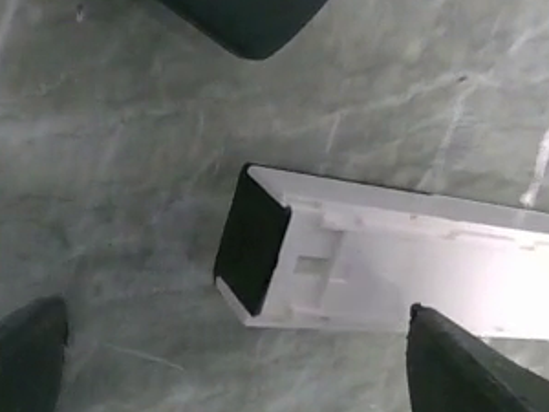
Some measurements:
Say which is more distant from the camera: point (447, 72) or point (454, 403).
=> point (447, 72)
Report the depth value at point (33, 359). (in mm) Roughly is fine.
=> 127
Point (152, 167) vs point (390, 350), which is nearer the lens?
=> point (152, 167)
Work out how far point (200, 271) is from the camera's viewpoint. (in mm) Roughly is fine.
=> 163
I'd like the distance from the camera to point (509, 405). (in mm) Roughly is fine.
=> 91
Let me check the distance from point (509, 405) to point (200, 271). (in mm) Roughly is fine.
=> 86
